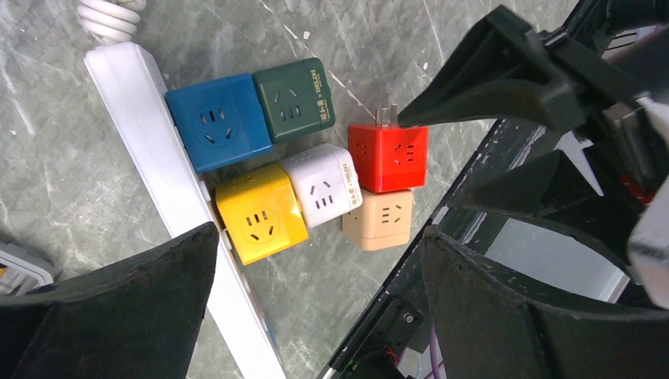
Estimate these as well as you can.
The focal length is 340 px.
Q: Sorting the red cube located at 386,148 and the green cube socket by pixel row counted from the top, smallest first, which ends up first in the list: the green cube socket or the red cube located at 386,148?
A: the green cube socket
Q: If you widened the canvas to add room next to the long white power strip on the side away from the red cube located at 386,148, which edge would you extend, right or left?
A: left
Q: With the photo rotated by two full turns, is the long white power strip to the right or left of the tan cube plug?
A: left
Q: If a sensor reports each object's distance from the lens in meters, which reading would be higher, the long white power strip or the tan cube plug?
A: the tan cube plug
Q: Sweeping your gaze up the frame from its lower edge, which would you notice first, the green cube socket or the tan cube plug?
A: the tan cube plug
Q: Moving the long white power strip and the red cube located at 386,148 only sideways so that one eclipses the other as seen from the camera, which does the eclipsing, the red cube located at 386,148 or the long white power strip?
A: the long white power strip
